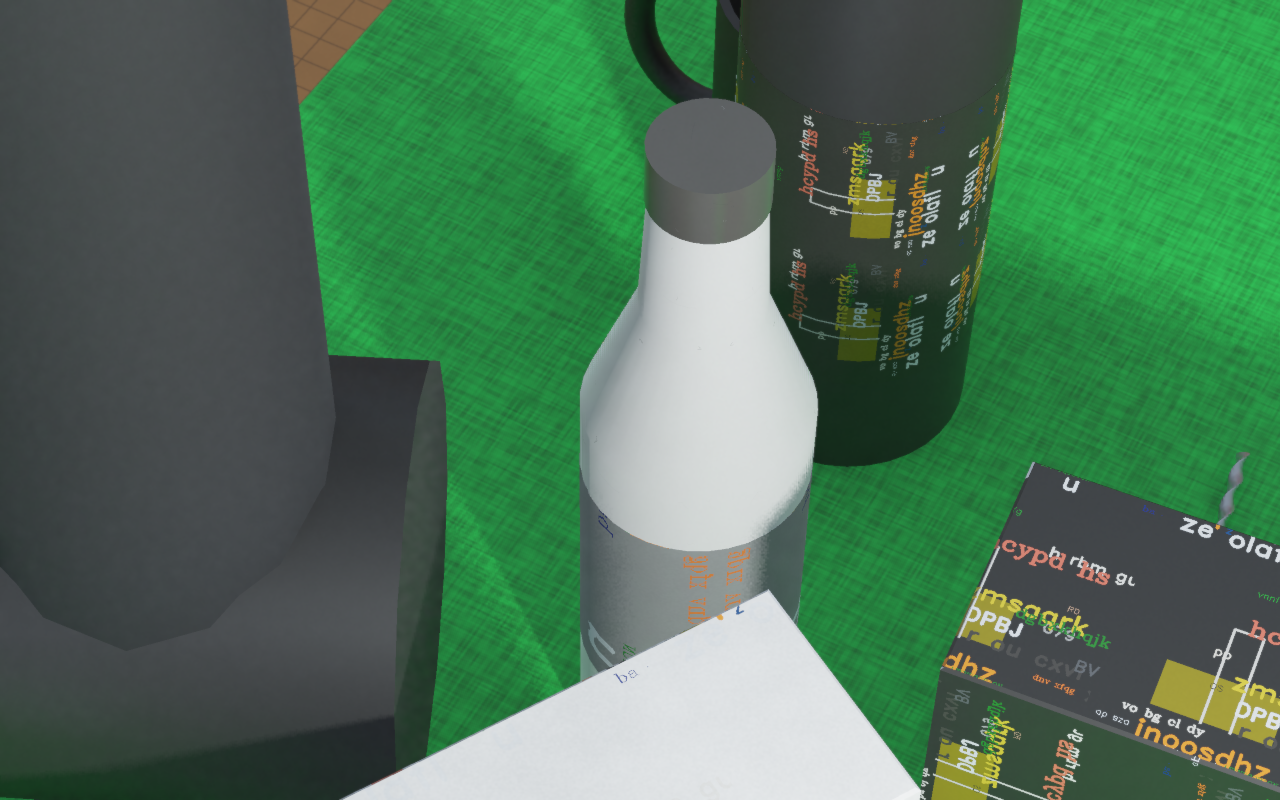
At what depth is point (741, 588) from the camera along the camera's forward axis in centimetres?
77.0

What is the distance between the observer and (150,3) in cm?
47.5

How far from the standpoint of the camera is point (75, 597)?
1.974 ft

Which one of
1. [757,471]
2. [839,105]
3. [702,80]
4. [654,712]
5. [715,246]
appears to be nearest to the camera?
[654,712]

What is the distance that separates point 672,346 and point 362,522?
5.00 inches

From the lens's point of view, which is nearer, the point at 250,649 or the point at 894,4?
the point at 250,649

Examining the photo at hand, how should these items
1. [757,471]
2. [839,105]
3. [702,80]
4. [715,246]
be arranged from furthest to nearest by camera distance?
[702,80] > [839,105] > [757,471] > [715,246]

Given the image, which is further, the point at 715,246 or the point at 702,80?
the point at 702,80

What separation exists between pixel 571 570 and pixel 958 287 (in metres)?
0.142

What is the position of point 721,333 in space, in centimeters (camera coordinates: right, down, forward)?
(1.9, -1.6, 71.0)

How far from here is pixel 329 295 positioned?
0.956m

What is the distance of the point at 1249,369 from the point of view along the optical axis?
942 millimetres

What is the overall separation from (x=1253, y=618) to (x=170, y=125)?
0.902ft

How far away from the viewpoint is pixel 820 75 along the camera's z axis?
0.791m

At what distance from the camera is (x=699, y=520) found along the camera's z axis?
2.440ft

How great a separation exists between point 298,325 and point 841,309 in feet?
1.031

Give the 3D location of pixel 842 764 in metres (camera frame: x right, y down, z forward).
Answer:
(0.040, 0.072, 0.594)

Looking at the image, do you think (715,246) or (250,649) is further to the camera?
(715,246)

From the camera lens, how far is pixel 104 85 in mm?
481

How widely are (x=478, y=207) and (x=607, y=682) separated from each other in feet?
1.303

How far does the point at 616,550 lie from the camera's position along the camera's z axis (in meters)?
0.767

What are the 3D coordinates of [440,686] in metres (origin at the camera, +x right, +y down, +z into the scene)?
(-0.057, 0.083, 0.864)

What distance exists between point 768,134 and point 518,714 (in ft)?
0.521
